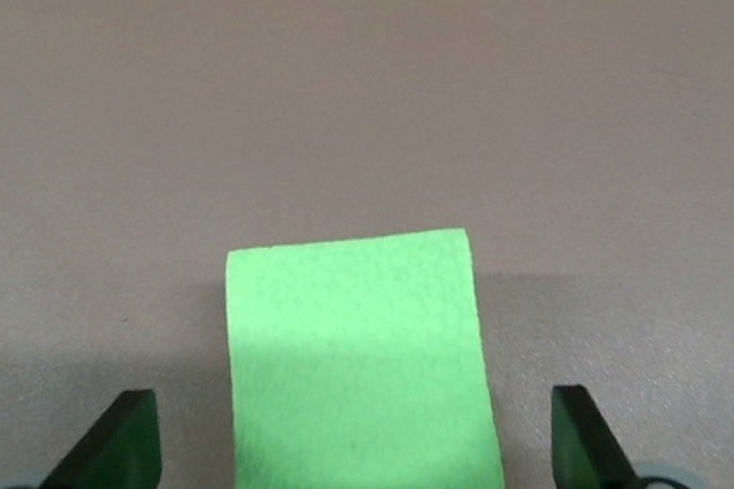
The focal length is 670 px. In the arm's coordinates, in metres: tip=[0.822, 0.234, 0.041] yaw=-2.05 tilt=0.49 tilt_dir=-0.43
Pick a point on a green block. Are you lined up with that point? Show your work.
Green block: at (359, 381)
Going straight down, the gripper lands at: (356, 398)
Error right in the image ≈ 0.002 m
Error up in the image ≈ 0.003 m
Image right, in the arm's axes = (cos(yaw), sin(yaw)) = (cos(-2.05), sin(-2.05)) = (-0.461, -0.887)
Image up, in the arm's axes = (-sin(yaw), cos(yaw)) = (0.887, -0.461)
Move = error right × image right + error up × image up = 0.002 × (-0.461, -0.887) + 0.003 × (0.887, -0.461) = (0.002, -0.003) m
Target = tip + move = (0.822, 0.234) + (0.002, -0.003) = (0.824, 0.231) m
Length of the move = √(0.002² + (-0.003)²) = 0.004 m
Lined up (within 0.02 m)? 0.004 < 0.02, so yes
